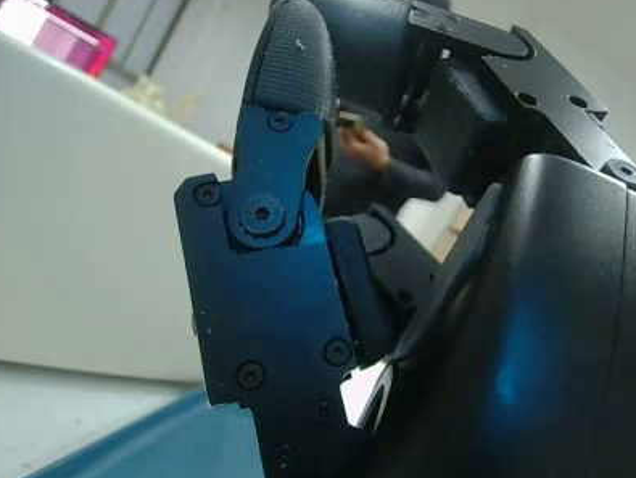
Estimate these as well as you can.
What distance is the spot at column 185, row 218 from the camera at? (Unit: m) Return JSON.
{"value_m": 0.078}
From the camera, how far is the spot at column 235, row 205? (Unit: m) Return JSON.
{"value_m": 0.078}
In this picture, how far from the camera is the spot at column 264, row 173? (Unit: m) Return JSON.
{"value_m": 0.080}
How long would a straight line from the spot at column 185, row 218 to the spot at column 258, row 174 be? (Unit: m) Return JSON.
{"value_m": 0.013}
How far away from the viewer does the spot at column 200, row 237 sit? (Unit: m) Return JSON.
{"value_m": 0.077}
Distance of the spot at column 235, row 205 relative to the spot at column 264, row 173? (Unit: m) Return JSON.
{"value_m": 0.007}
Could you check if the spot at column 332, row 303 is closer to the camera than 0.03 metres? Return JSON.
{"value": false}
